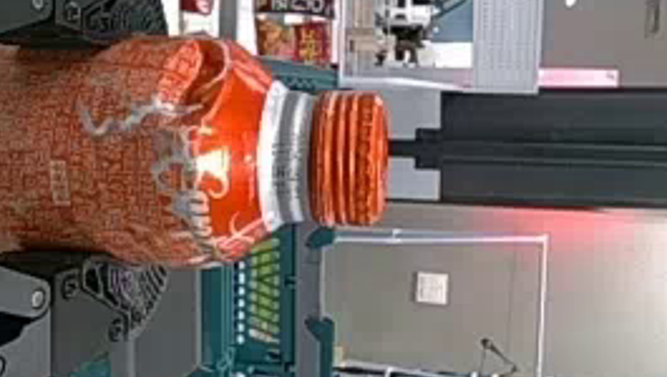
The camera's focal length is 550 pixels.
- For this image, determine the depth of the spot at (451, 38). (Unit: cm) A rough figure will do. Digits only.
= 753
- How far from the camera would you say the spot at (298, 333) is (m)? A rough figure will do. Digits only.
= 0.58
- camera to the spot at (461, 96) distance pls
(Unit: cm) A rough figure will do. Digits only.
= 155
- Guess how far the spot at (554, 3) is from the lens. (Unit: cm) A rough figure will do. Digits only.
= 593
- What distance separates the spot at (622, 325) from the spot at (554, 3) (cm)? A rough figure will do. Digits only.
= 481
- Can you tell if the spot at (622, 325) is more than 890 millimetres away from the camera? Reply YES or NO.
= YES.
